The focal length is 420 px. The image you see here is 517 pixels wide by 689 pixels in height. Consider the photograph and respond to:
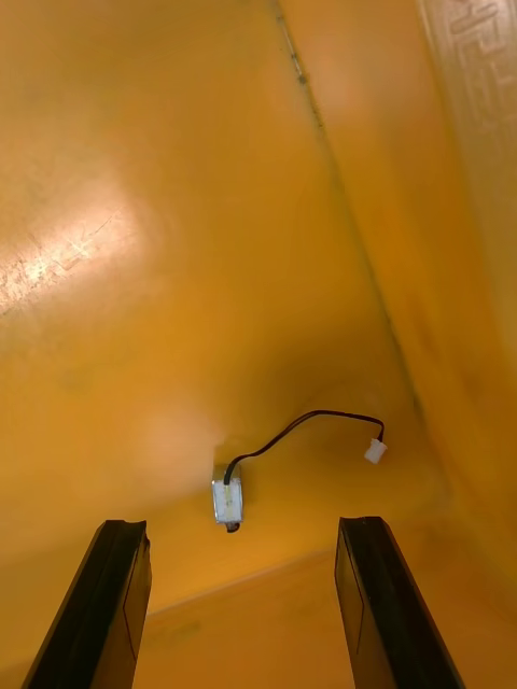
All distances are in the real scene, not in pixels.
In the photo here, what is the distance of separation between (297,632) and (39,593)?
0.11 meters

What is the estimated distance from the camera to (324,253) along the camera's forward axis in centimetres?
14.4

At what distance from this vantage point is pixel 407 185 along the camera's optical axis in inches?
3.94

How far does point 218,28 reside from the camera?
0.12 meters

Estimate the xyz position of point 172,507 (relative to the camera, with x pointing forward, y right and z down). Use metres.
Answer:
(0.174, -0.031, 0.072)

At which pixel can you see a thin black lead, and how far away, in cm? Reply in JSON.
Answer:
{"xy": [283, 434], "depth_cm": 16.5}

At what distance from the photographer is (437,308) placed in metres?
0.11

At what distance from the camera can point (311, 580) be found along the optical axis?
0.18m

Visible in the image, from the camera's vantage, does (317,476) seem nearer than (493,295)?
No

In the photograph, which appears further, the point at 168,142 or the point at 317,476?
the point at 317,476

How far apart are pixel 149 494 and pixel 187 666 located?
7.1cm

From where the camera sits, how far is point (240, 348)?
154mm

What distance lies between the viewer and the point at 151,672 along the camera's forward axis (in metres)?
0.17

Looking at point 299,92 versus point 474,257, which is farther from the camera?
point 299,92

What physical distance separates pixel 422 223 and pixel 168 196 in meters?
0.08

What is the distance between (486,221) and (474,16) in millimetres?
34

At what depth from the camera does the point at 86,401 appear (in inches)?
6.19

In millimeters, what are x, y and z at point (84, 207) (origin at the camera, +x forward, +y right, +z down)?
(136, -53, -41)
